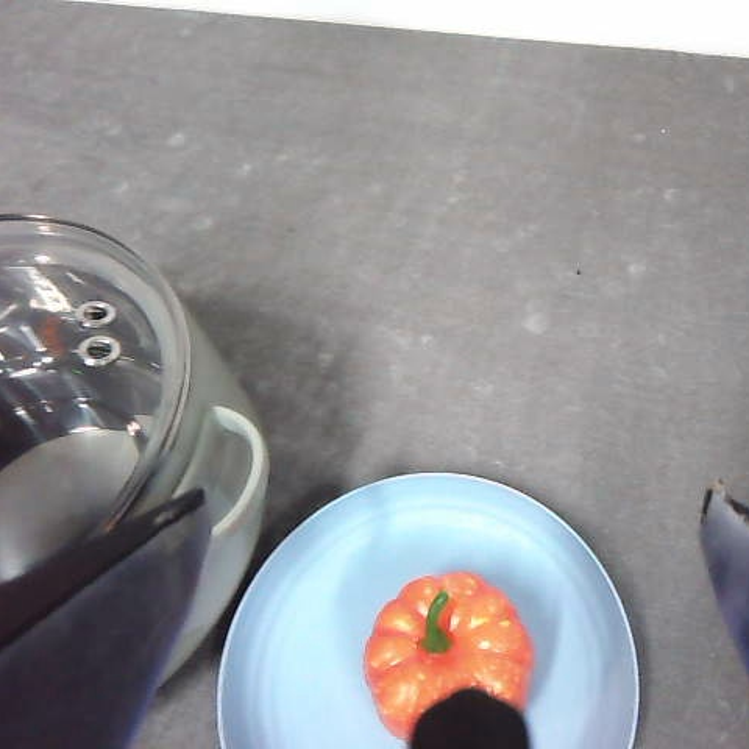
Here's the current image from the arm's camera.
**How far is the plate at [308, 623] beyond where the jaws currently end, along the gripper axis?
Options: 18.2 centimeters | 37.4 centimeters**
18.2 centimeters

**From the wrist camera, does the plate at [308, 623] show up left or right of the gripper?
Options: left | right**
left

**What's the end-effector-frame vertical offset between the gripper's line and the plate at [308, 623]?
Options: 18.4 centimeters up | 18.4 centimeters down**
18.4 centimeters down

